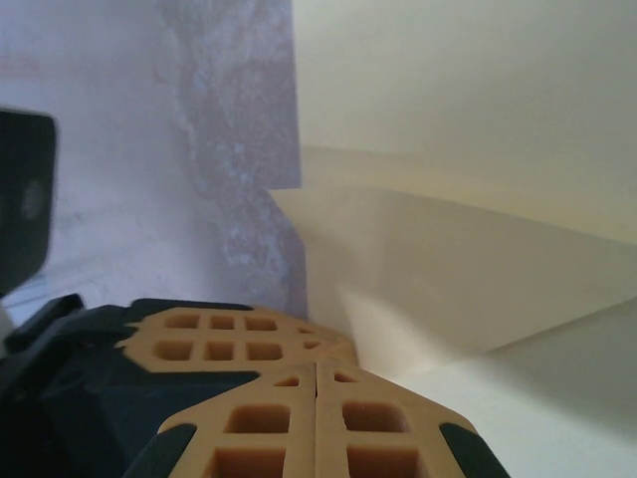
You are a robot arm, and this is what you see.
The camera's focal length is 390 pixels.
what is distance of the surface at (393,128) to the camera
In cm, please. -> About 9.2 cm
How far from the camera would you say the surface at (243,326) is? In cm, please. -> About 12.1 cm
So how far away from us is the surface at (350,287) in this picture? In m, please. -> About 0.118 m
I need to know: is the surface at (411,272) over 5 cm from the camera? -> Yes
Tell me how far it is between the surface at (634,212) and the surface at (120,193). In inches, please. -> About 9.6 in
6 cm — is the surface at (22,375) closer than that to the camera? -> No
